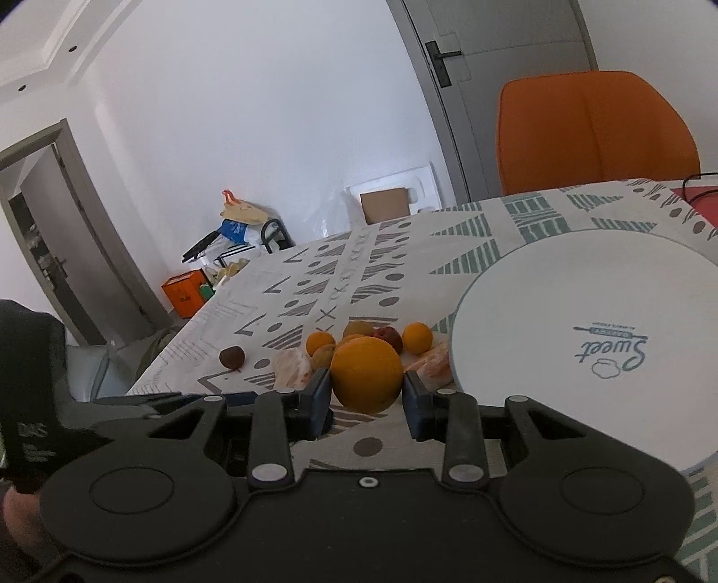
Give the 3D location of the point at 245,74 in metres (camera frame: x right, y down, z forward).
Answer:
(-0.661, -1.192, 1.419)

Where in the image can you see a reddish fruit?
(388, 337)

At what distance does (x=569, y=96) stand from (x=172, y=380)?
838 mm

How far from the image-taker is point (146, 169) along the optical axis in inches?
73.85

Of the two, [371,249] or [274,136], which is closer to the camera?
[371,249]

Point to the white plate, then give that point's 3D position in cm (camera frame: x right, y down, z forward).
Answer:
[583, 286], at (15.8, -0.7, 21.1)

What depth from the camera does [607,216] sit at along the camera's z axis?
0.29m

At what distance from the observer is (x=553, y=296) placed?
0.22 meters

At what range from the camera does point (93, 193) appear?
6.206 ft

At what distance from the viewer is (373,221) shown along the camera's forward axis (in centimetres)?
171.2

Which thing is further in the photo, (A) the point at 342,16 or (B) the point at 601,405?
(A) the point at 342,16

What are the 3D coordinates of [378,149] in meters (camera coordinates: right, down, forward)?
(0.049, -0.725, 1.546)

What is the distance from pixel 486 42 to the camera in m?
1.11

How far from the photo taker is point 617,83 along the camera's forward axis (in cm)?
44.9

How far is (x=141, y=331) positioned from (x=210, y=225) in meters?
1.32

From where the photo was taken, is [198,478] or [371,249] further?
[371,249]

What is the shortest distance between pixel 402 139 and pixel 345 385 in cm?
158.7

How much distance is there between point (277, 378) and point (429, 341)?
0.417ft

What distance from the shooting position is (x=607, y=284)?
0.20 metres
